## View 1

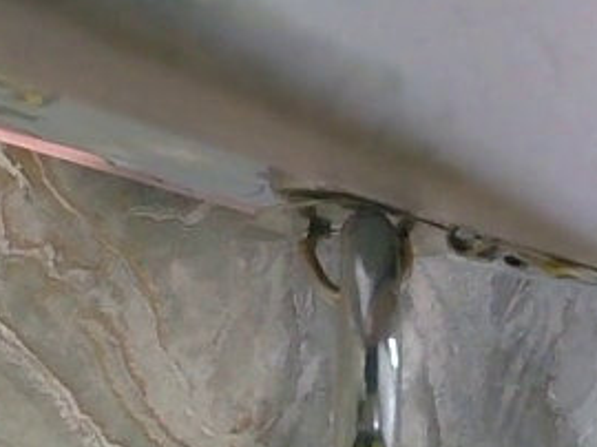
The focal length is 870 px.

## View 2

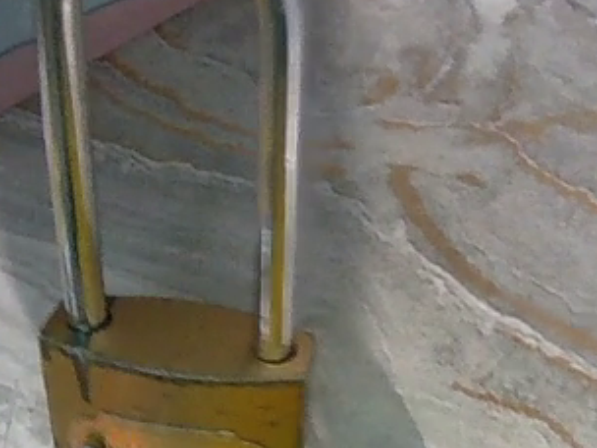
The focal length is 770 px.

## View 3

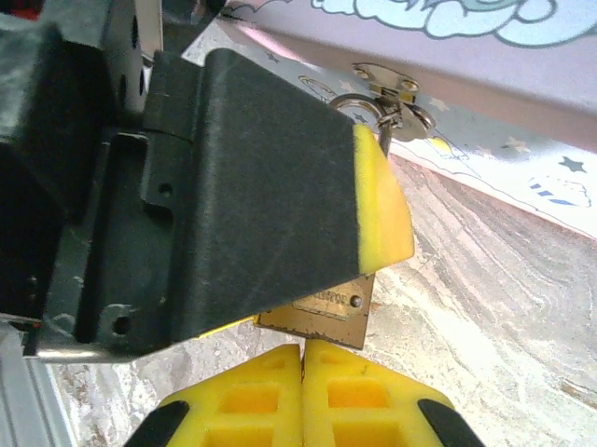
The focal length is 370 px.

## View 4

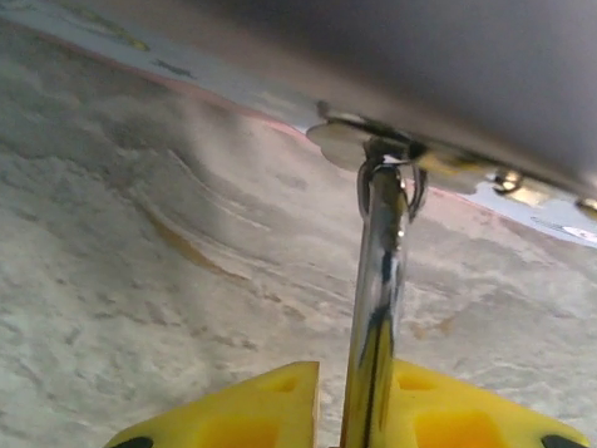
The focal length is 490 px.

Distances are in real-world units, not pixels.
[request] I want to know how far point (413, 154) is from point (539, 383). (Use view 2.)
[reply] 3.4 centimeters.
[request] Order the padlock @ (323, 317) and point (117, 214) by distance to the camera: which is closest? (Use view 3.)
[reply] Point (117, 214).
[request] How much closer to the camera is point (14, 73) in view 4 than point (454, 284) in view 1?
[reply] 13.6 centimeters.
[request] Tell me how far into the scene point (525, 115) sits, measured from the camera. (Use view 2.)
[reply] 9.9 centimeters.
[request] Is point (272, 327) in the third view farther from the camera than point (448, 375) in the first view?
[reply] No.
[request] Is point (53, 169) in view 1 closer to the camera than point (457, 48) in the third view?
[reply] No.
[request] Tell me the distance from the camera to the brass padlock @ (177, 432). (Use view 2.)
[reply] 8.4 centimeters.
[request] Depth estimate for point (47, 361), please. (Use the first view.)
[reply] 11.5 centimeters.
